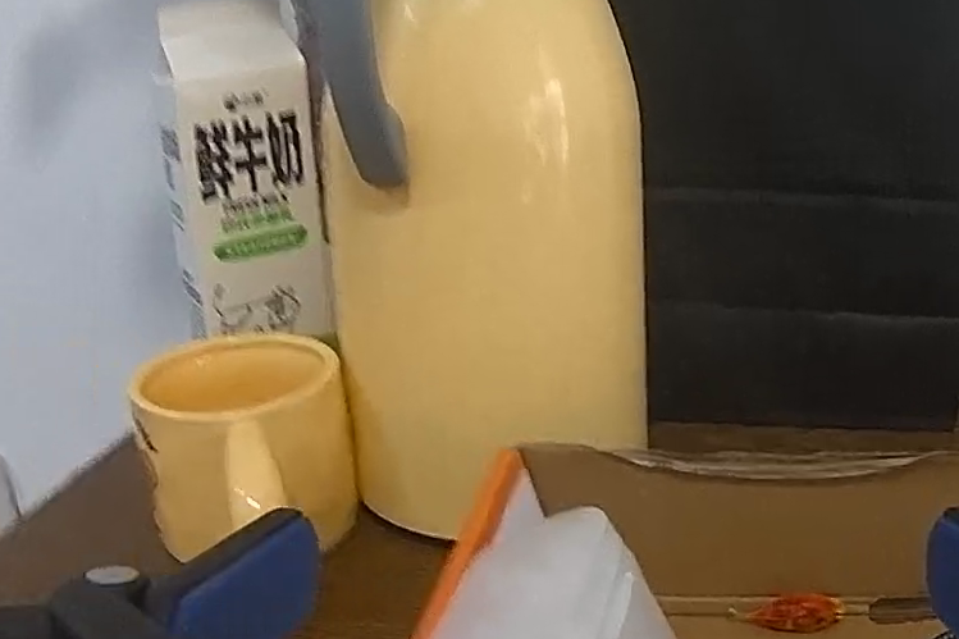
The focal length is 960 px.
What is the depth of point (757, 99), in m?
0.483
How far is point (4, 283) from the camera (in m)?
0.726
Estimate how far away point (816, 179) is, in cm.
48.6
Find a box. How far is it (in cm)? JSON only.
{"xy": [727, 532], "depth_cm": 33.9}
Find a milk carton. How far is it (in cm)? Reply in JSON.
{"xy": [236, 92], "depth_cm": 45.6}
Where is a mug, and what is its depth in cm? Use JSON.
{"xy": [236, 421], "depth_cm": 34.6}
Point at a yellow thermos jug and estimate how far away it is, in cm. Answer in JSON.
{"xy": [478, 127], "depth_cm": 35.6}
